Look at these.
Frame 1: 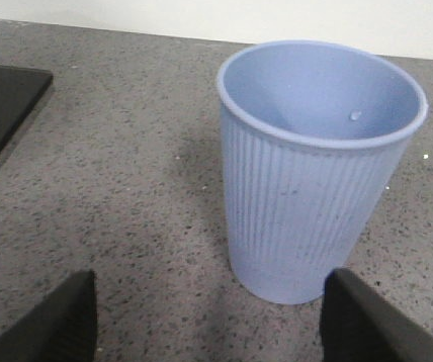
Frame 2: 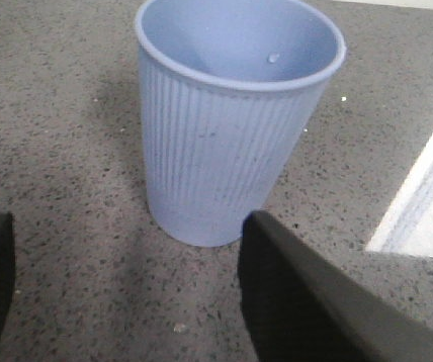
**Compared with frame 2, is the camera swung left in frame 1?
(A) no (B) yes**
B

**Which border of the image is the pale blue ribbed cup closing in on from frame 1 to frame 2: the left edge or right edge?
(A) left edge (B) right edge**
A

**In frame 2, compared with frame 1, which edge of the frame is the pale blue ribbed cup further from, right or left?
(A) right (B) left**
A

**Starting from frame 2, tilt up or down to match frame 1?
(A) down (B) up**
B

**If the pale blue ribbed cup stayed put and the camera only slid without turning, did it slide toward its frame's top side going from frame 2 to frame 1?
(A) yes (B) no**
A

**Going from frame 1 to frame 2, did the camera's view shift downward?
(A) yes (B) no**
A

